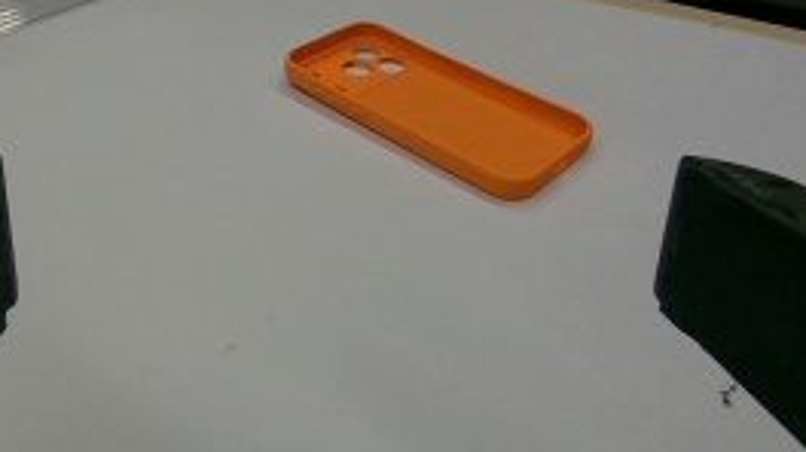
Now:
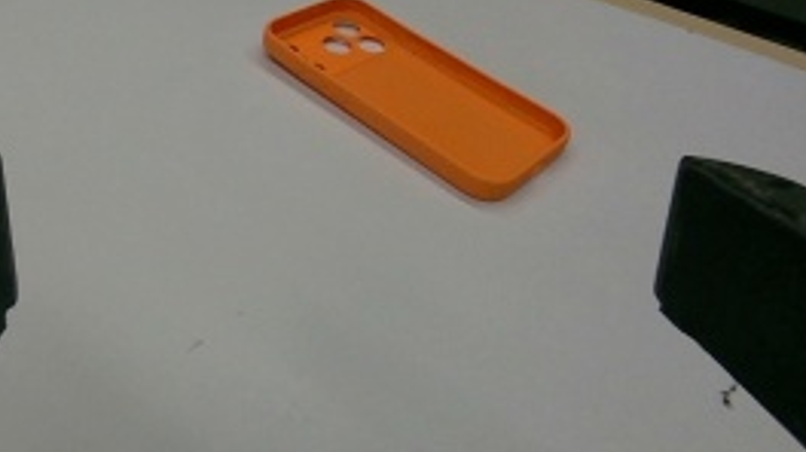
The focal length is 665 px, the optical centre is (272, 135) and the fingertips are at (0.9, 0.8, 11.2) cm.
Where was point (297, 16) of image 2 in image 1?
[316, 45]
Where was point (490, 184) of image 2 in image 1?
[513, 183]
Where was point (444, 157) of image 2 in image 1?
[465, 160]
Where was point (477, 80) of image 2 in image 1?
[496, 88]
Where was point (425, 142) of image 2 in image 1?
[446, 148]
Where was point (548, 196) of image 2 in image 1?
[573, 192]
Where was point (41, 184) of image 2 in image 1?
[70, 211]
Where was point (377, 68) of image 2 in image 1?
[397, 86]
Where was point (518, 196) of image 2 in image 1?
[544, 193]
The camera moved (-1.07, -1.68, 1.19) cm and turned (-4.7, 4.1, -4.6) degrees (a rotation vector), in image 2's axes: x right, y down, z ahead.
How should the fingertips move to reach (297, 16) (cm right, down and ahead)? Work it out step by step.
Same point in image 1: (316, 45)
Lens distortion: small
With the camera's turn undone = (316, 45) rotated by (4.7, -4.1, 4.6) degrees = (278, -9)
Shift in y = -9 − 16 = -25 px
Pixels from centre = -9 − 135 = -144 px
Depth = (focal length × move down − pixels from centre × move ahead) / shift = (665 × (-1.68) − (-144) × 1.19) / (-25) = (-1117.2 − (-171.36)) / (-25) = -945.84 / (-25) = 37.8 cm
Right of the camera = (x − centre x) × depth / focal length = (297 − 272) × 37.8 / 665 = 1.4 cm
Down from the camera = (y − centre y) × depth / focal length = (16 − 135) × 37.8 / 665 = -6.8 cm
From the fingertips = (right, down, depth) − fingertips = (1.4, -6.8, 37.8) − (0.9, 0.8, 11.2) = (0.5, -7.6, 26.6) cm
Between the fingers? no
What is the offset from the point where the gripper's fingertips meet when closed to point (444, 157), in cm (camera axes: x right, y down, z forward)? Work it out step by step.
Same point in image 1: (465, 160)
Lens distortion: small
With the camera's turn undone = (465, 160) rotated by (4.7, -4.1, 4.6) degrees = (414, 119)
Shift in y = 119 − 157 = -38 px
Pixels from centre = 119 − 135 = -16 px
Depth = (focal length × move down − pixels from centre × move ahead) / shift = (665 × (-1.68) − (-16) × 1.19) / (-38) = (-1117.2 − (-19.04)) / (-38) = -1098.16 / (-38) = 28.9 cm
Right of the camera = (x − centre x) × depth / focal length = (444 − 272) × 28.9 / 665 = 7.5 cm
Down from the camera = (y − centre y) × depth / focal length = (157 − 135) × 28.9 / 665 = 1.0 cm
From the fingertips = (right, down, depth) − fingertips = (7.5, 1.0, 28.9) − (0.9, 0.8, 11.2) = (6.6, 0.2, 17.7) cm
Between the fingers? no
